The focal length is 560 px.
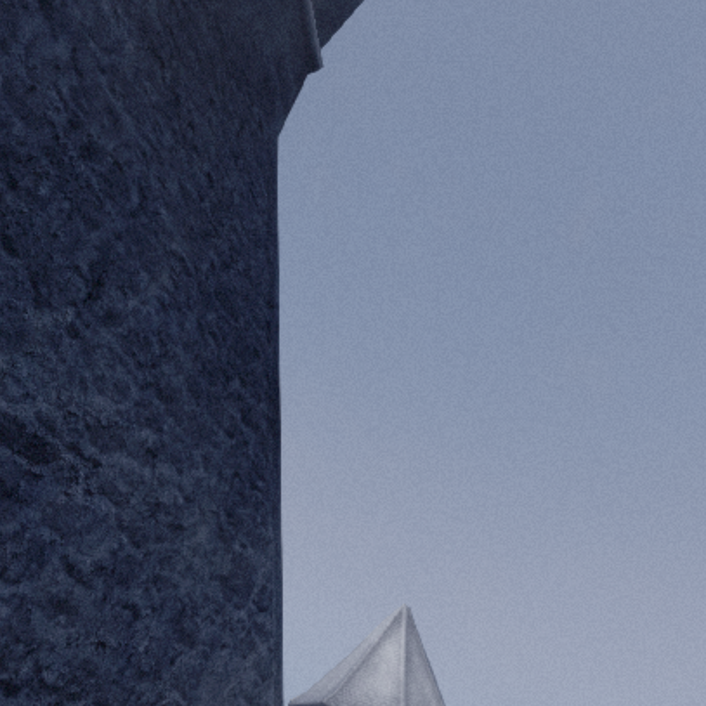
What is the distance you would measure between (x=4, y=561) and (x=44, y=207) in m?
1.69

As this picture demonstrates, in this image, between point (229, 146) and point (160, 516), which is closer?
point (160, 516)

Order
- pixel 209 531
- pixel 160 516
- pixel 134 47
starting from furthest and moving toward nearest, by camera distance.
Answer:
pixel 209 531
pixel 160 516
pixel 134 47

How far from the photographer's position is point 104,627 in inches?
125

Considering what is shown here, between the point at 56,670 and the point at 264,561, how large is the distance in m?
1.97

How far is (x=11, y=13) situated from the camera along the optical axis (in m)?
2.37

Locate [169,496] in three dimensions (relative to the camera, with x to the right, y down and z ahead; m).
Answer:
(-1.20, 0.91, 3.62)

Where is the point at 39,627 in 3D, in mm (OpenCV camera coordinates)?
(-1554, 1332, 2796)

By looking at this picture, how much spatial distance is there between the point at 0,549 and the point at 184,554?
1366 millimetres

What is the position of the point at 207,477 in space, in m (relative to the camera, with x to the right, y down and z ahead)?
(-1.04, 0.86, 3.97)

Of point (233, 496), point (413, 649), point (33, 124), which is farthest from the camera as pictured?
point (413, 649)

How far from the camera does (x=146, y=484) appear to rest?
3.43 metres

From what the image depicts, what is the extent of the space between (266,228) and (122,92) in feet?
5.56

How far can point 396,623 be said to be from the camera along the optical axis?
23.8m

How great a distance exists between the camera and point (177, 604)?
374cm

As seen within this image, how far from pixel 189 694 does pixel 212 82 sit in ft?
13.9

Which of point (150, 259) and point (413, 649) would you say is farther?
point (413, 649)

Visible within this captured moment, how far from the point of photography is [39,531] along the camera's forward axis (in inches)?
109

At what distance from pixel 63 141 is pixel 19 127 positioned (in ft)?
0.80

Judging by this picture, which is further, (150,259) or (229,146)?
(229,146)

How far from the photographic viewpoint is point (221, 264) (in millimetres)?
4015

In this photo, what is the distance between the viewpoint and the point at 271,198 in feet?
15.2

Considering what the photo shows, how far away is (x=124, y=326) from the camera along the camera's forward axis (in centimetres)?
319
